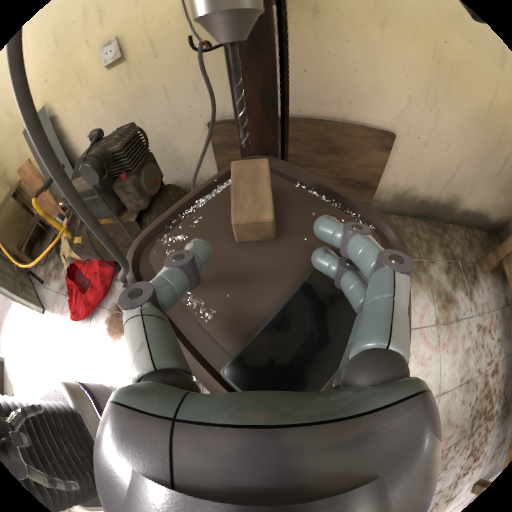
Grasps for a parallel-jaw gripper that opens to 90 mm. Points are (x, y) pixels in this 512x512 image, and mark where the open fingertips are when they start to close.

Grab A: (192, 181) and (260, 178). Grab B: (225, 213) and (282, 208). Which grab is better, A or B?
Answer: B

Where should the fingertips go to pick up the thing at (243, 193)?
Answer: [[224, 208], [282, 202]]

